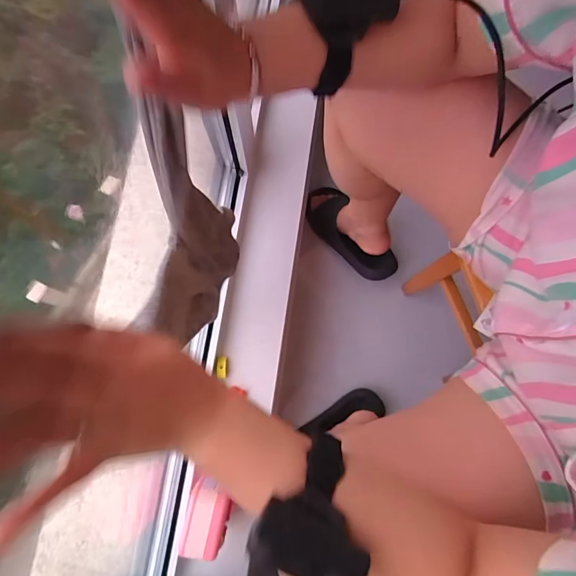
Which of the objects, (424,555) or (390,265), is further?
(390,265)

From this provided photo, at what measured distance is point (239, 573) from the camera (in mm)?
668

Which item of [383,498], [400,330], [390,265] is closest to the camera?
[383,498]

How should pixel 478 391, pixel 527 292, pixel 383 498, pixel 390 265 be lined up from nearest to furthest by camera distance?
pixel 383 498, pixel 527 292, pixel 478 391, pixel 390 265

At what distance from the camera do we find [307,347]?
1.224 metres

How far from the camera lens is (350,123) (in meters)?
0.487

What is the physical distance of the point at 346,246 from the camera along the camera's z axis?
89.9 centimetres

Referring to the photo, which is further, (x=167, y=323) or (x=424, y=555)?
(x=167, y=323)

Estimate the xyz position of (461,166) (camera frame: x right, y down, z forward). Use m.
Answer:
(0.206, -0.144, 0.472)

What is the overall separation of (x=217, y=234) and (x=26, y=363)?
36.4 cm

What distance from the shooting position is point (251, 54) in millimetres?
303

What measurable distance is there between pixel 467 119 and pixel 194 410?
1.324 feet

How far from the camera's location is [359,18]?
11.98 inches

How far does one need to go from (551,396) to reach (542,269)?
0.106 meters

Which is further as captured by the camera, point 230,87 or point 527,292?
point 527,292

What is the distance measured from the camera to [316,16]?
295 mm

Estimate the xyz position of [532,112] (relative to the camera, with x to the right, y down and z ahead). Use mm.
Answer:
(259, -186, 421)

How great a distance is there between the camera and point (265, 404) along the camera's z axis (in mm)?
699

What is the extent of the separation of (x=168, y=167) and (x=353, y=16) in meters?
0.192

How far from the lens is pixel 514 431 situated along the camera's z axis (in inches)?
15.30

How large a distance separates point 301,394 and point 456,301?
589 millimetres

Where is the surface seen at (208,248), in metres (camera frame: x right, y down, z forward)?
(-0.102, -0.051, 0.511)

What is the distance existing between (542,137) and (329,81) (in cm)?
25.5
